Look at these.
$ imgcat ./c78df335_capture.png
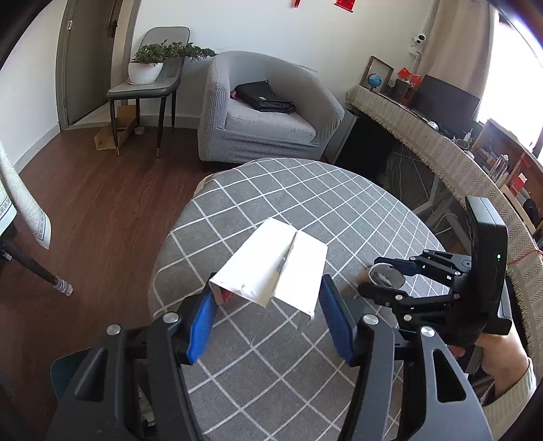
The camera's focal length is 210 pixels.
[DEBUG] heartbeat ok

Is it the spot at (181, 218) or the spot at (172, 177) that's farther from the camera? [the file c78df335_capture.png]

The spot at (172, 177)

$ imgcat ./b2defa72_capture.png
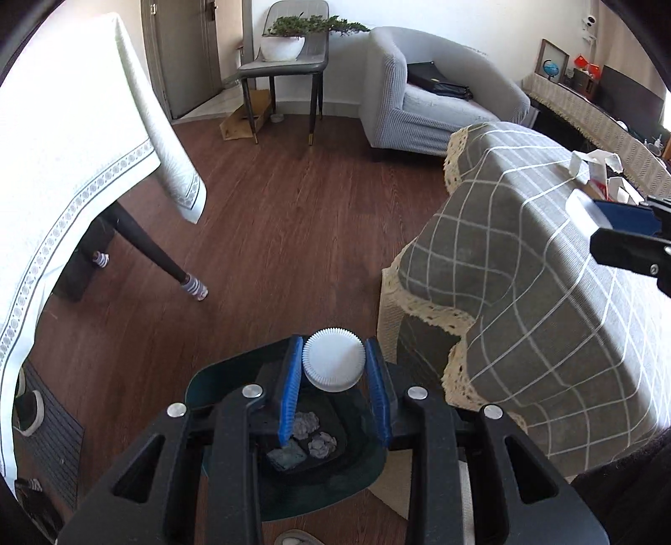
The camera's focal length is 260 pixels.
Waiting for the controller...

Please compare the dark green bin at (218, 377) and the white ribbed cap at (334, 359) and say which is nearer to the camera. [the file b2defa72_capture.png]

The white ribbed cap

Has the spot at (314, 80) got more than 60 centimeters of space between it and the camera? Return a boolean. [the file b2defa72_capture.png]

True

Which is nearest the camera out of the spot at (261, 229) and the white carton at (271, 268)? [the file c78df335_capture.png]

The white carton at (271, 268)

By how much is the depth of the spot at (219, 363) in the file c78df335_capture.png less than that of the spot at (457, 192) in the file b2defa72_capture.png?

9 centimeters

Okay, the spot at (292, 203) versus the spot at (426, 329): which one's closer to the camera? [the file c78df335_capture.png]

The spot at (426, 329)

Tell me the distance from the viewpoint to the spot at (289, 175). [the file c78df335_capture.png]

Roughly 31 centimeters

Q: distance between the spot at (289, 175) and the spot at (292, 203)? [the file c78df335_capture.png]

Roughly 6 centimeters

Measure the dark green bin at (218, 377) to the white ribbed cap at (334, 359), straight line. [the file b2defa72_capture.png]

Roughly 28 centimeters

